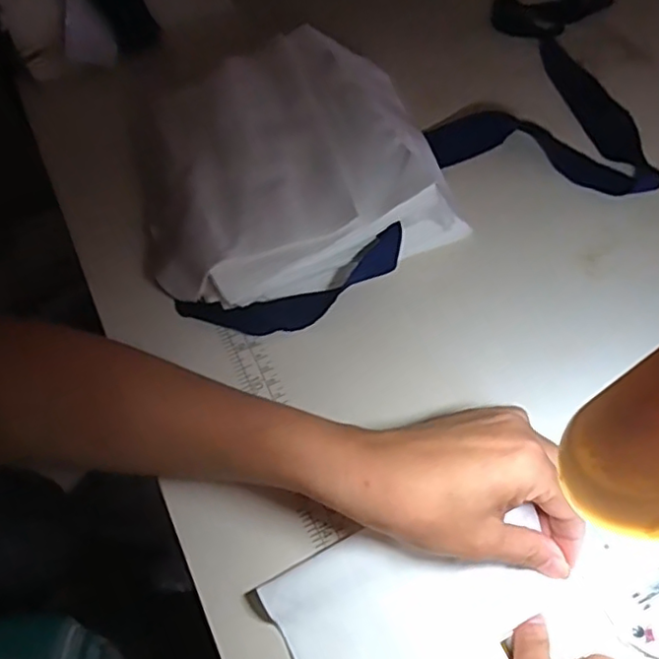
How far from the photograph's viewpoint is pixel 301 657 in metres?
0.293

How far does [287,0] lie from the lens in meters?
0.571

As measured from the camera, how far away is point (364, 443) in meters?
0.285

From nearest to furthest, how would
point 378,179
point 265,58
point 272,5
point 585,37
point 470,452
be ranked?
point 470,452 → point 378,179 → point 265,58 → point 585,37 → point 272,5

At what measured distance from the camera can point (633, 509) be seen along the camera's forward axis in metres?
0.110

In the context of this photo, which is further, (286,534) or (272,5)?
(272,5)

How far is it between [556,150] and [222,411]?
31.9 cm

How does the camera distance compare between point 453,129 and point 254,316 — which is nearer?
point 254,316

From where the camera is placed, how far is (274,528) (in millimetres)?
332

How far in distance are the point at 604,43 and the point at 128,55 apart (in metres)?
0.391

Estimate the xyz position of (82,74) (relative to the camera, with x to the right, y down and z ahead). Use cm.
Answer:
(-19.5, -20.0, 52.2)

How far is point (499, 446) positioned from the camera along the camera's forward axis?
0.270m

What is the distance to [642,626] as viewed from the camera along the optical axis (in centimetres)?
28.7

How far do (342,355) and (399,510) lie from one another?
0.160m

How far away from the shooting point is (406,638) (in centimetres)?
29.3

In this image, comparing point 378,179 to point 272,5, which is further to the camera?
point 272,5

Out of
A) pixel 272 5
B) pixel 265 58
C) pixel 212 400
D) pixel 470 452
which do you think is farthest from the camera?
pixel 272 5

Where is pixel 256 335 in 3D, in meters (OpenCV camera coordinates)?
(-0.046, 0.005, 0.395)

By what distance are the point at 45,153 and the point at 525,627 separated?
529 millimetres

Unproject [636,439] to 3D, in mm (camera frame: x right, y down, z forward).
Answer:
(61, 22, 116)

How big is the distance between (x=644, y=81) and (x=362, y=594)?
44.9 cm

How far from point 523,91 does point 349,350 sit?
256 millimetres

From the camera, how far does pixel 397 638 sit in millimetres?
293
